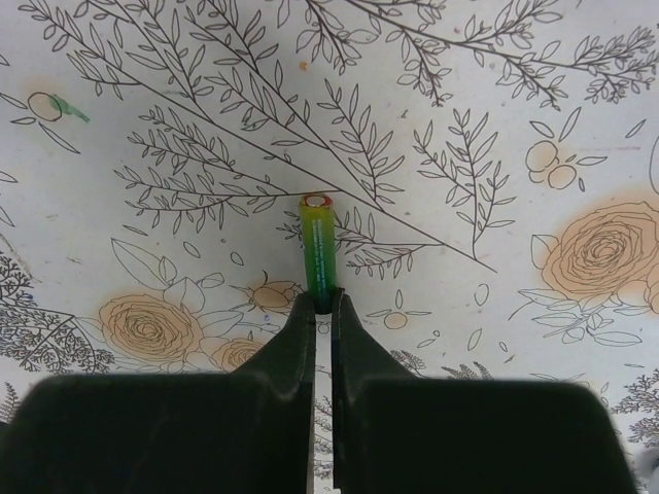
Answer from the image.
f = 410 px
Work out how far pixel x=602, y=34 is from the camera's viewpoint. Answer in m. About 0.098 meters from the camera.
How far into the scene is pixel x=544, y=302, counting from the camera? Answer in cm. Depth: 15.1 centimeters.
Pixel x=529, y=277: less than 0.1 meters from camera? no
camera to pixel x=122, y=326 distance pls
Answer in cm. Somewhere near 16.0 centimeters.
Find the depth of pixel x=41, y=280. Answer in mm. About 146 millimeters.
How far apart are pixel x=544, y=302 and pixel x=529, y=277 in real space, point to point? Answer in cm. Estimated: 1.5 centimeters.
